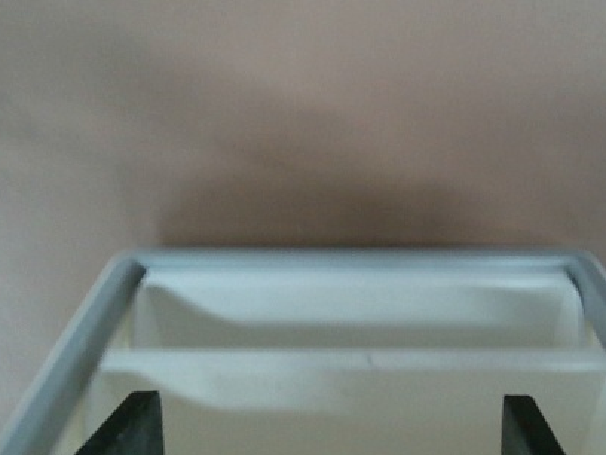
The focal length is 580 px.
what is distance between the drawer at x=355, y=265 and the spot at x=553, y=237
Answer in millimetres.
Best guess: 119 mm.

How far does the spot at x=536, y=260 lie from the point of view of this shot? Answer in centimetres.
I'd estimate 32.5 cm.

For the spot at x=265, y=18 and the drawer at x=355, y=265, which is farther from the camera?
The drawer at x=355, y=265 is farther.

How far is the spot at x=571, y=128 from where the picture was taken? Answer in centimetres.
It's roughly 29.4 cm from the lens.

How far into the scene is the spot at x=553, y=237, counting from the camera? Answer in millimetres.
It's about 330 mm away.

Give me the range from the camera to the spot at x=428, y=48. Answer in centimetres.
Depth: 28.3 cm.

